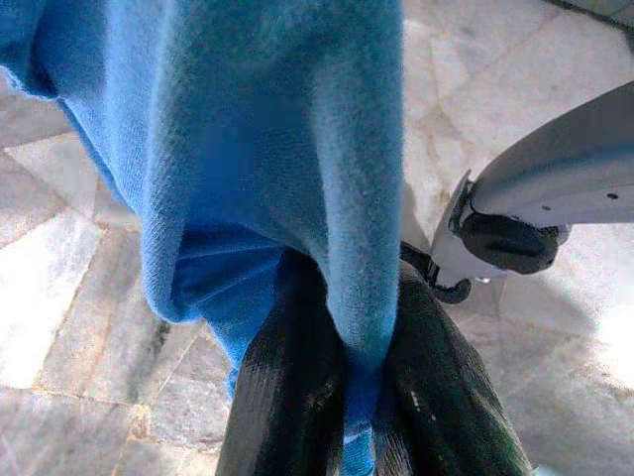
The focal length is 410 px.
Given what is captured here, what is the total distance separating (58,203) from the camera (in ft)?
2.174

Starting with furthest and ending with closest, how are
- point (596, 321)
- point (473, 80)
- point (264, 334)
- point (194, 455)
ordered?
point (473, 80)
point (596, 321)
point (194, 455)
point (264, 334)

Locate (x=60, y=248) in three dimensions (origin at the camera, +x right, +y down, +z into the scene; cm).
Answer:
(-42.8, 1.5, 65.0)

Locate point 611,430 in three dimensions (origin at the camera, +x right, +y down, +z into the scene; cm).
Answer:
(51.8, 34.0, 70.6)

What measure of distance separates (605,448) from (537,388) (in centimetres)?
15.9

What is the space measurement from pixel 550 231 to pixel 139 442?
636mm

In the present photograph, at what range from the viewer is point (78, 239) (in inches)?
25.83

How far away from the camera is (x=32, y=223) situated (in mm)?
653

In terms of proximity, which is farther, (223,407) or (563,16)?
(563,16)

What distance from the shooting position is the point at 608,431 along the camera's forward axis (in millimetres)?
705

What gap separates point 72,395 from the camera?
0.612m

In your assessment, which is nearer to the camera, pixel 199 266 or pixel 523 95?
pixel 199 266

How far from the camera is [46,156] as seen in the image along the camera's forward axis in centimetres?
67.4

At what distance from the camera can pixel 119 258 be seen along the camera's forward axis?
2.159 ft

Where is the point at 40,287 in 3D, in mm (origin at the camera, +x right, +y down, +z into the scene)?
(-453, 77, 636)

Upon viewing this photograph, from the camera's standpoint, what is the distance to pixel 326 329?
0.200 feet

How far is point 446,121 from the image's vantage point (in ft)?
2.607

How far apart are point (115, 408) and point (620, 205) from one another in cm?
68.9

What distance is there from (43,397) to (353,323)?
73.4 cm

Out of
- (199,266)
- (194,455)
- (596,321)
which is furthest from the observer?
(596,321)

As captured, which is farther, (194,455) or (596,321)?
(596,321)

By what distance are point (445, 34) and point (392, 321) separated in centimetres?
92.9

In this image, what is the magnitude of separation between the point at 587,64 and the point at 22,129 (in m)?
1.141
